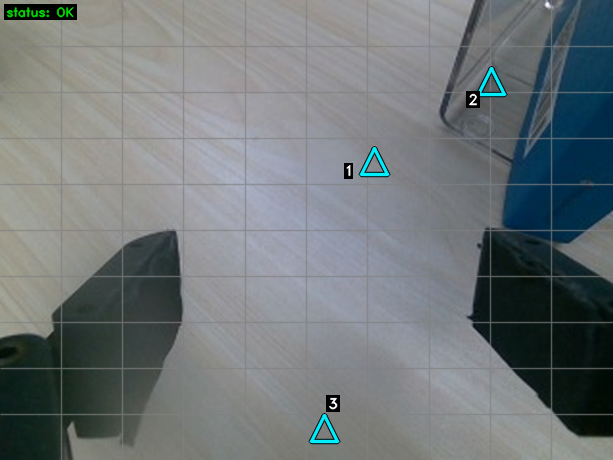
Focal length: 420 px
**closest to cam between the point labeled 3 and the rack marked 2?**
The point labeled 3.

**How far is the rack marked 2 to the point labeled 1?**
7.8 centimeters.

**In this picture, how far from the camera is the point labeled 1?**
21.4 centimeters.

